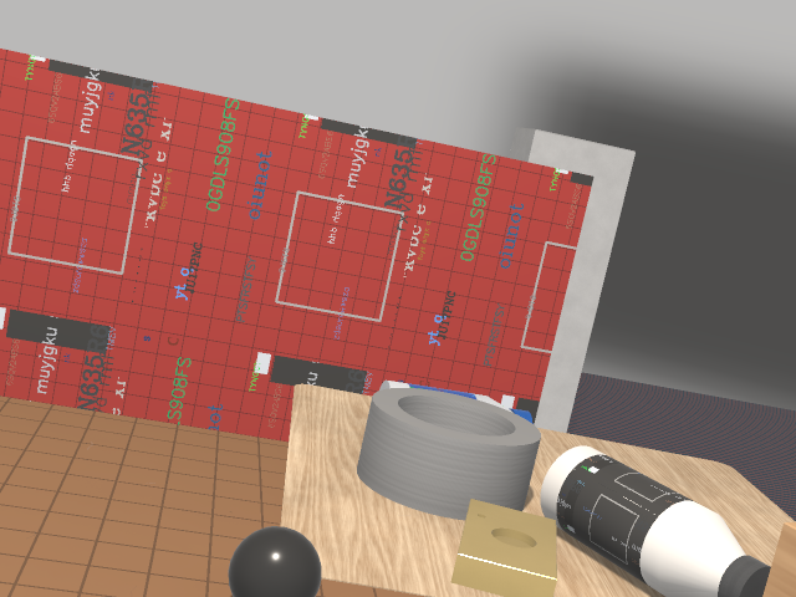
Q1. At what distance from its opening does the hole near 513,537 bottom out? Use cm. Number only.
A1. 0.5

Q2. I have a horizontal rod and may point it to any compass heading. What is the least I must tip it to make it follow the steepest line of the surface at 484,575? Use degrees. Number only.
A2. 90

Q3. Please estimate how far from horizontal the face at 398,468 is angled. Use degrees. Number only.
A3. 90

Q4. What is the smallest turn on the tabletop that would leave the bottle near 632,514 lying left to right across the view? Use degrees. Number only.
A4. 57

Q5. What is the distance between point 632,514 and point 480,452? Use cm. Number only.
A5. 9.4

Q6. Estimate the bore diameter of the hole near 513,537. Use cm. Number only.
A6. 2.5

